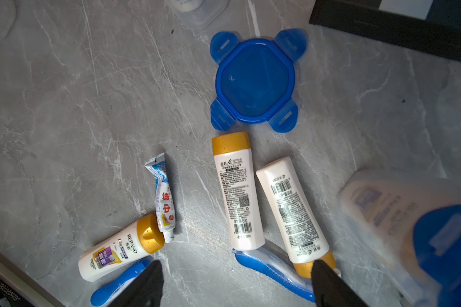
On which side, left or right, of the fingers is the toothpaste tube near (165,212)?
Left, as far as I can tell.
What is the current distance between the fingertips and the white bottle near (232,155)?
Distance is 4.7 inches.
How far are the tips of the gripper jaws from the blue lid near (255,80)?
About 6.8 inches straight-line.
